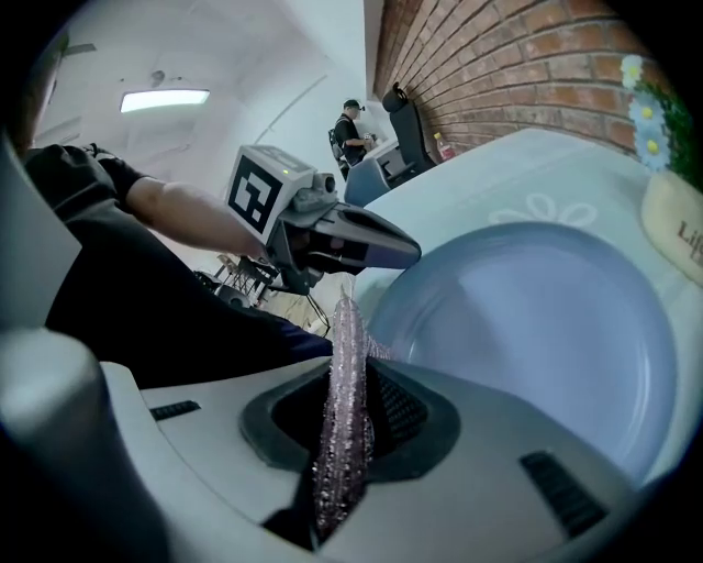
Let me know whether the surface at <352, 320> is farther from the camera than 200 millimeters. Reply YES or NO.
NO.
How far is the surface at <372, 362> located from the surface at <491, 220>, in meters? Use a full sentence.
The real-world distance between the surface at <372, 362> and the surface at <491, 220> is approximately 0.226 meters.
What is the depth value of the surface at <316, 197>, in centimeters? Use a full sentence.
The surface at <316, 197> is at a depth of 14.7 centimeters.
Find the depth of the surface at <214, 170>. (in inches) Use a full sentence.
The distance between the lens and the surface at <214, 170> is 90.8 inches.
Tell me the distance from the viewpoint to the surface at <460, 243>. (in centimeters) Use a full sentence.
From the viewpoint of this photo, the surface at <460, 243> is 14.9 centimeters away.
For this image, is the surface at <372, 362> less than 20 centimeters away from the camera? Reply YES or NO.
YES.
